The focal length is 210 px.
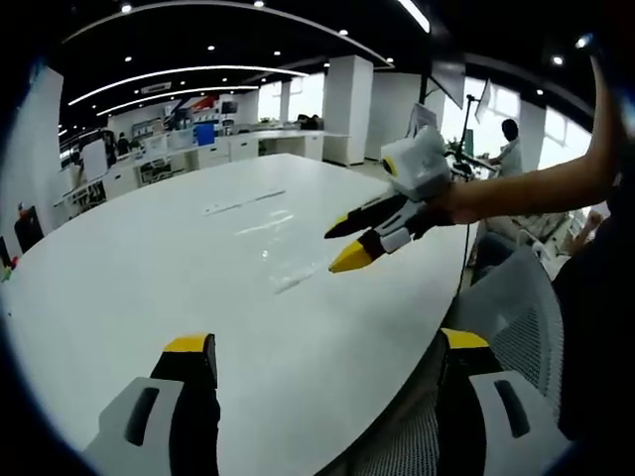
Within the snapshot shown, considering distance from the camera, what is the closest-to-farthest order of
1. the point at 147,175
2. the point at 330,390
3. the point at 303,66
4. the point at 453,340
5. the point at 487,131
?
the point at 453,340, the point at 330,390, the point at 487,131, the point at 147,175, the point at 303,66

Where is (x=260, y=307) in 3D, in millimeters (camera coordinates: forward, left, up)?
(292, 93, -102)

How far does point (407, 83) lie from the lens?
3709 millimetres

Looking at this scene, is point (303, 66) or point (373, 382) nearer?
point (373, 382)

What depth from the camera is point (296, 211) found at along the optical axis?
578mm

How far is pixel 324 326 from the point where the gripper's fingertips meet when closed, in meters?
0.168

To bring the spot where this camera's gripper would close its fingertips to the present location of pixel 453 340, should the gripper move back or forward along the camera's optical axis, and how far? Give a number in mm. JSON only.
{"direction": "back", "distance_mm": 42}

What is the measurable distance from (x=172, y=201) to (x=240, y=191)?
267 millimetres

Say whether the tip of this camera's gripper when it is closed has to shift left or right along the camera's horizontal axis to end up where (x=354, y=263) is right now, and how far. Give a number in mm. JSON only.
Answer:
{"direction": "right", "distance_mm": 42}

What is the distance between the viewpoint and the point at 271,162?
3.660 ft

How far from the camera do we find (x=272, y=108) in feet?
19.513

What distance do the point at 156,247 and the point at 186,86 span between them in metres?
7.620

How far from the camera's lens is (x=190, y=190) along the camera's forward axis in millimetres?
693

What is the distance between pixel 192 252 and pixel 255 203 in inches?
10.57

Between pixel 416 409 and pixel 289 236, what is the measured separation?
40.7cm

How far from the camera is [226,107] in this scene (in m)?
4.555

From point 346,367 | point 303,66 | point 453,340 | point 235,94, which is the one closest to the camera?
point 453,340

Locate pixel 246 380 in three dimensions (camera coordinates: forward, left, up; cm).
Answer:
(19.4, 9.0, -16.5)

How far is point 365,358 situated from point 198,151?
263.2 cm

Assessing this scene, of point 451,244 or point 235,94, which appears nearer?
point 451,244

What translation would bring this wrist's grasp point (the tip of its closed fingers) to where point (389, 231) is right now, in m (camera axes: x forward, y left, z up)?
(0.106, -0.078, 0.059)

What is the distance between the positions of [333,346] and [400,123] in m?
5.245

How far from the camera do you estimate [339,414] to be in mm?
170

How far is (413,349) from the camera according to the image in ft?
0.798

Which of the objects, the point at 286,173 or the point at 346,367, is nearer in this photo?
the point at 346,367

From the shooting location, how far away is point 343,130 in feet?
13.610

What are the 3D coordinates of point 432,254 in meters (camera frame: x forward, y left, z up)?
(0.446, -0.256, -0.035)
